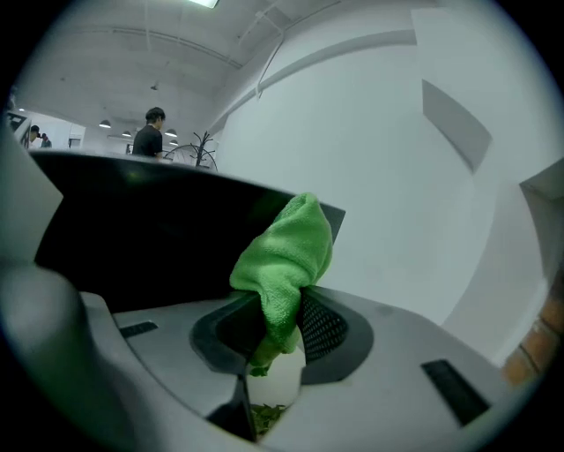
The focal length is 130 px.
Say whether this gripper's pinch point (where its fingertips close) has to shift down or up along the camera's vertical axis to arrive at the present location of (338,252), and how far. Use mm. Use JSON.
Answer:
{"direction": "down", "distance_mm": 48}

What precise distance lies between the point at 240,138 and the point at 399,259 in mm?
1447

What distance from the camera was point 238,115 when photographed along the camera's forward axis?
128.1 cm

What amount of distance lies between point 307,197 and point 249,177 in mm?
902

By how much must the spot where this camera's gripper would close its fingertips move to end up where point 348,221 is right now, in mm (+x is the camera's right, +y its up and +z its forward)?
(217, 60, 303)

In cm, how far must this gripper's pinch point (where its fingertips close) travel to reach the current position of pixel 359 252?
36.5

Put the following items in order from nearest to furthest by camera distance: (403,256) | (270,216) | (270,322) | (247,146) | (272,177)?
1. (270,322)
2. (270,216)
3. (403,256)
4. (272,177)
5. (247,146)

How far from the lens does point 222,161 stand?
1.452 meters

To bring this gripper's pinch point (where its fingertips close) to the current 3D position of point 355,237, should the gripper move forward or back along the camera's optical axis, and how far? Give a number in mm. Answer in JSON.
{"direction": "forward", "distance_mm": 284}

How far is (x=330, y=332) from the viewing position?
0.184 feet

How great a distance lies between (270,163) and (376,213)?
0.607 metres

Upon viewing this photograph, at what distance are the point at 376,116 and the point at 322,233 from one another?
53.5 centimetres

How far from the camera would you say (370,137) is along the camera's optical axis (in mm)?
357

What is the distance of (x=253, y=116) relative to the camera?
3.212 ft

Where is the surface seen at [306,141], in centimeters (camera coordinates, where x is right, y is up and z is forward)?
(10.1, 37.5, 55.3)

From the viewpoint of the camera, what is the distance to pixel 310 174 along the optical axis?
1.741 feet

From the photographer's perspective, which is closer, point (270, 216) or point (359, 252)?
point (270, 216)

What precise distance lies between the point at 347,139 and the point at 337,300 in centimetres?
53.4

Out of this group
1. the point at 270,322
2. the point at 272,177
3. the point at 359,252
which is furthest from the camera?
the point at 272,177

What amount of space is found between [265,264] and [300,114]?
30.89 inches

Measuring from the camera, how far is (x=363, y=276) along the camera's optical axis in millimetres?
361

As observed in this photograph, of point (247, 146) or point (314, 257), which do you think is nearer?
point (314, 257)

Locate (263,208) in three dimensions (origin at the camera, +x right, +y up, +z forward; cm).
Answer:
(-1.5, 1.1, 9.7)

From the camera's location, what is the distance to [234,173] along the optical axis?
1.110 m

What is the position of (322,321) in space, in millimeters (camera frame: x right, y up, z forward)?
(22, -56, 64)

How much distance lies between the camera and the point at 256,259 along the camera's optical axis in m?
0.092

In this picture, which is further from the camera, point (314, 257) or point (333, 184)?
point (333, 184)
